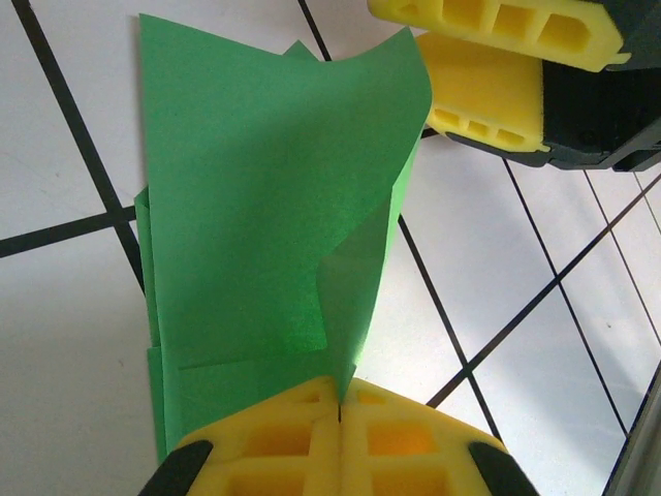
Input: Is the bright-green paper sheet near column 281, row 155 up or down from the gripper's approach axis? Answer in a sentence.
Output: To aim directly at the bright-green paper sheet near column 281, row 155, the end effector must shift, in its own frame, up.
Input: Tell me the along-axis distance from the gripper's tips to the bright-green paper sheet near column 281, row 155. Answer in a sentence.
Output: The fingertips would draw even with the bright-green paper sheet near column 281, row 155 after a forward move of 0.064 meters.
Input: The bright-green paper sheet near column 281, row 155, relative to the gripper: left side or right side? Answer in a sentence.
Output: In the photo, the bright-green paper sheet near column 281, row 155 is found to the left of the gripper.
